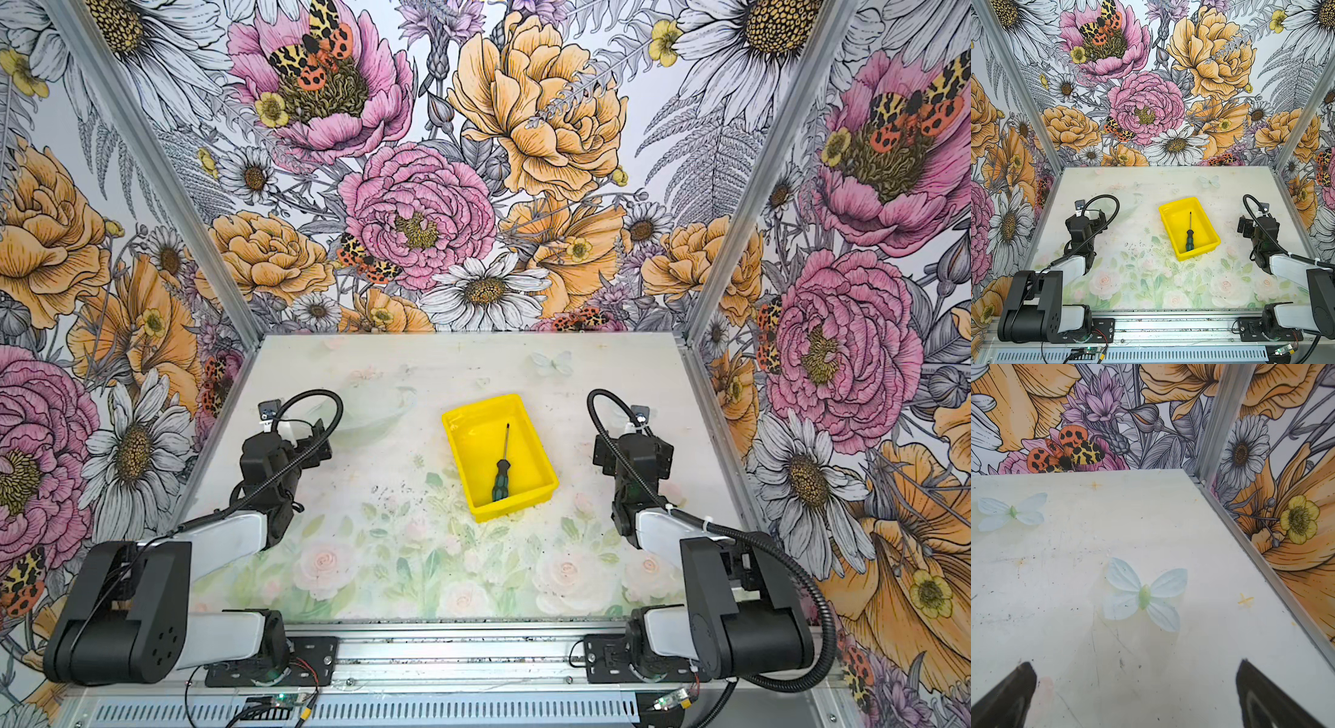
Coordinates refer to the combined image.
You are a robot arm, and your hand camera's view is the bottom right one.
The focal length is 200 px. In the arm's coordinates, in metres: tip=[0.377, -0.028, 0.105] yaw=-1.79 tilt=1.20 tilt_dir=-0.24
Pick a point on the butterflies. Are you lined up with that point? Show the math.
Butterflies: at (1144, 595)
Spot straight below the gripper: (1124, 707)
Gap right in the image ≈ 0.021 m
Gap up in the image ≈ 0.104 m
Image right, in the arm's axes = (cos(yaw), sin(yaw)) = (cos(-1.79), sin(-1.79)) = (-0.217, -0.976)
Image up, in the arm's axes = (-sin(yaw), cos(yaw)) = (0.976, -0.217)
Move = gap right × image right + gap up × image up = 0.021 × (-0.217, -0.976) + 0.104 × (0.976, -0.217) = (0.097, -0.043) m
New position = tip + move = (0.377, -0.028) + (0.097, -0.043) = (0.474, -0.071) m
Distance to move = √(0.097² + (-0.043)²) = 0.106 m
Lined up (within 0.02 m)? 0.106 ≥ 0.02, so no
